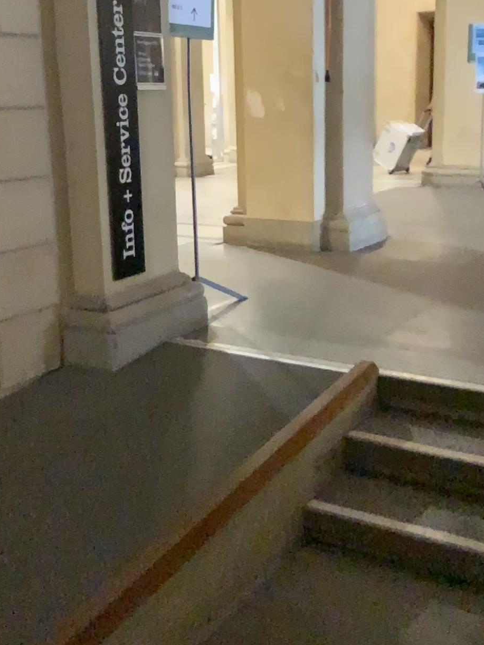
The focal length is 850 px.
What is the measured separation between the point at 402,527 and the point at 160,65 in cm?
226

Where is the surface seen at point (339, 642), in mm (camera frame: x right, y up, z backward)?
(272, -893, -2461)

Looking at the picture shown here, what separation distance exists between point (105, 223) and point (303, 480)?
4.59 ft

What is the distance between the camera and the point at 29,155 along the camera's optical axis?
3.42m

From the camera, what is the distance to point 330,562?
9.36 feet

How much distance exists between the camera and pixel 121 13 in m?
3.58

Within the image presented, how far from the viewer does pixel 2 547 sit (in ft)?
8.13

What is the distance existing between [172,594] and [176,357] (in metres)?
1.55

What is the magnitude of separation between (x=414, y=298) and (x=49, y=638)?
9.36 feet

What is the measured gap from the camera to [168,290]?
4.00m

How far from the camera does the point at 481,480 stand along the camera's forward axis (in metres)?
2.95

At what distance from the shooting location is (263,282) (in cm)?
470

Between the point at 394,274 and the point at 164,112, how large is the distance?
5.34 ft

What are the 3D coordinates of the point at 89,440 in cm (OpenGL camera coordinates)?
(-54, -41, -305)

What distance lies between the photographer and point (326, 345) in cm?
392

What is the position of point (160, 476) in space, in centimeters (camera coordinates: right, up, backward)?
(-26, -49, -277)

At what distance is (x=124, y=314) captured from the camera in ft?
12.1
